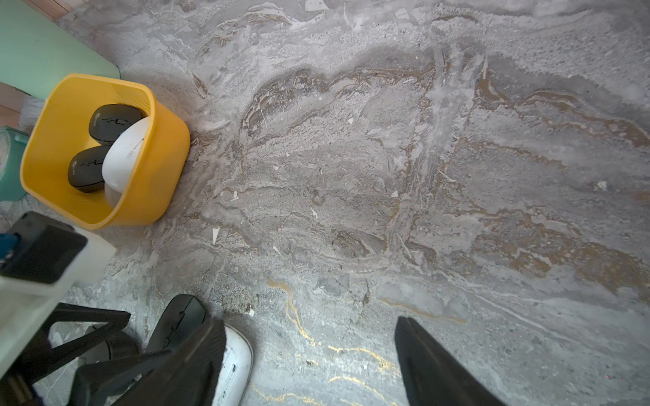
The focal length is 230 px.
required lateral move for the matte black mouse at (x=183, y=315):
left
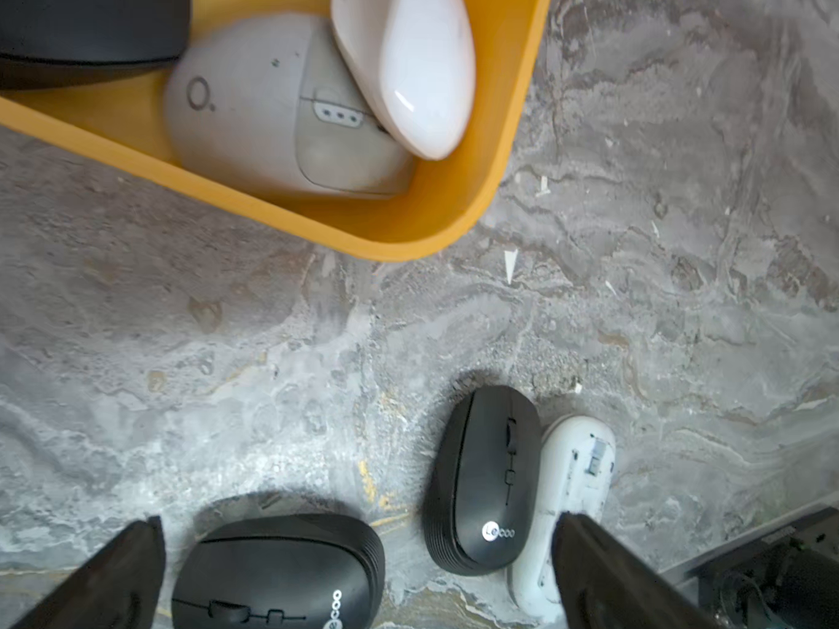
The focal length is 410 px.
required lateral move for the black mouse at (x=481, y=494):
right
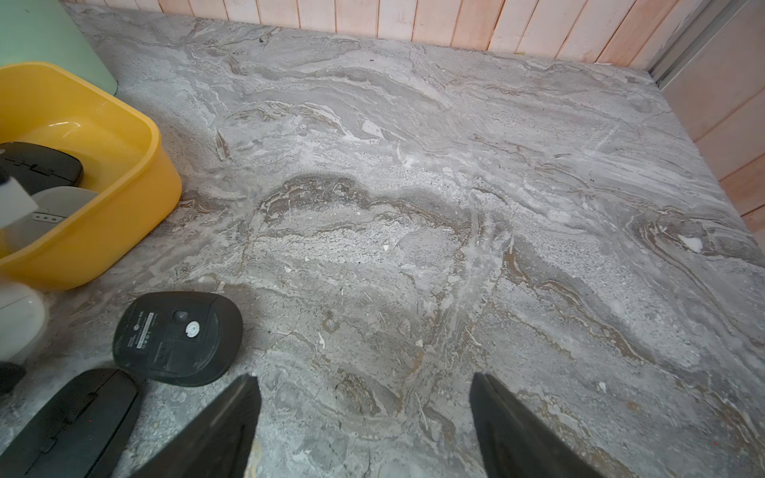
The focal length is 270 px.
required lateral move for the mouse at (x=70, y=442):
left
